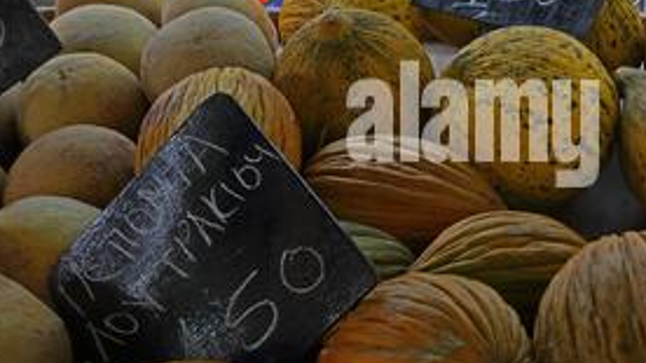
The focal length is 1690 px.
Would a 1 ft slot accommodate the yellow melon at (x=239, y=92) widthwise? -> Yep.
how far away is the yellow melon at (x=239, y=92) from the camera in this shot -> 6.4 ft.
